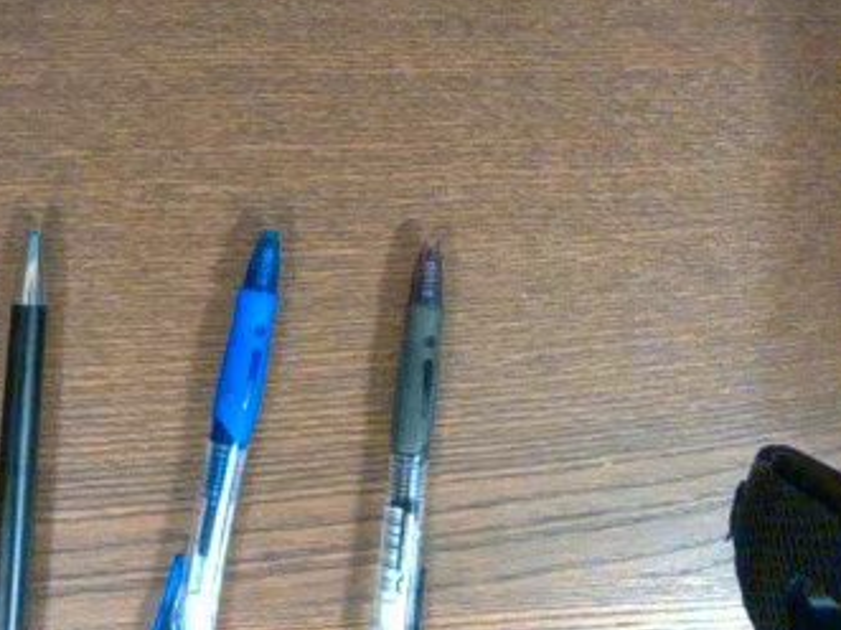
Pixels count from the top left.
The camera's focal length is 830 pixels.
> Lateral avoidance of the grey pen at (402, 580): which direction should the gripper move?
left
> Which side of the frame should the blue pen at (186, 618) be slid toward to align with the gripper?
right
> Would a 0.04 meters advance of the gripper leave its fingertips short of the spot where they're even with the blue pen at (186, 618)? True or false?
true
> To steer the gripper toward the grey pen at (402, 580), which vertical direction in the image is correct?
down
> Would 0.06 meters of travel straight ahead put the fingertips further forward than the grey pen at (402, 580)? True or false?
false
